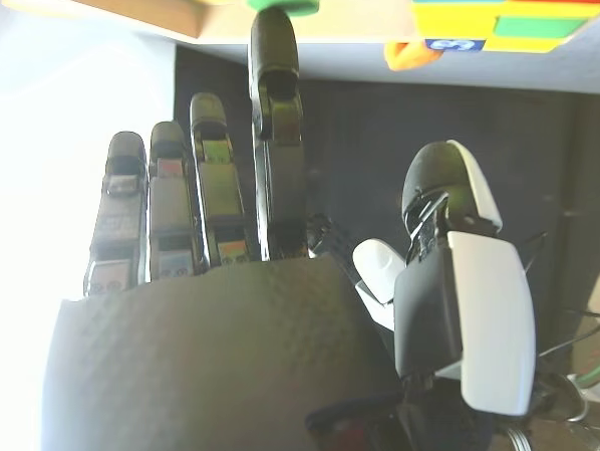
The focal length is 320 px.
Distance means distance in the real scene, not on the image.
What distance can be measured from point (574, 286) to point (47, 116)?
111.4 cm

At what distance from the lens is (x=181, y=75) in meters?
0.42

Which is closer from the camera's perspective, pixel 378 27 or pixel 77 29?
pixel 378 27

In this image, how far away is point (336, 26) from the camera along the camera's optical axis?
0.613 feet

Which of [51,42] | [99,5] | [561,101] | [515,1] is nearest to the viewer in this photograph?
[515,1]

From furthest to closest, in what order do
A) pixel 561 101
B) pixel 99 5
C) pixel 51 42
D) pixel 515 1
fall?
1. pixel 561 101
2. pixel 51 42
3. pixel 99 5
4. pixel 515 1

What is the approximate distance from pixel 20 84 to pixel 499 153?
774 millimetres

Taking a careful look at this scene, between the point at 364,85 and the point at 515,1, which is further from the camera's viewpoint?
the point at 364,85

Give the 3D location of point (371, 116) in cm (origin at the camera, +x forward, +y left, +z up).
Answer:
(65.4, -14.5, 22.2)

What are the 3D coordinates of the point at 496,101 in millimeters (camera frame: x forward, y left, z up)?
(617, -384, 242)

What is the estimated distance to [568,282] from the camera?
30.81 inches

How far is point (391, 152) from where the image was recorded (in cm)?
67.3

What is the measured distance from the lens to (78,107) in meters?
0.34

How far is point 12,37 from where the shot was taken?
277 mm

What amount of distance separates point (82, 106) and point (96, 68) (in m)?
0.04

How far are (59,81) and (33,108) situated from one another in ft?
0.12

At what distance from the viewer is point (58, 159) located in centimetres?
34.1

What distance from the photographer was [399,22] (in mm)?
175

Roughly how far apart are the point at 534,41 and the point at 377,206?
23.29 inches

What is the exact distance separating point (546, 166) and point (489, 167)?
129 mm

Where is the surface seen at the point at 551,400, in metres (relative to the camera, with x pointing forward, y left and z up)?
(0.309, -0.263, -0.182)

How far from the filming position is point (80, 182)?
362mm

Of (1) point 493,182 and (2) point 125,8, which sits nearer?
(2) point 125,8
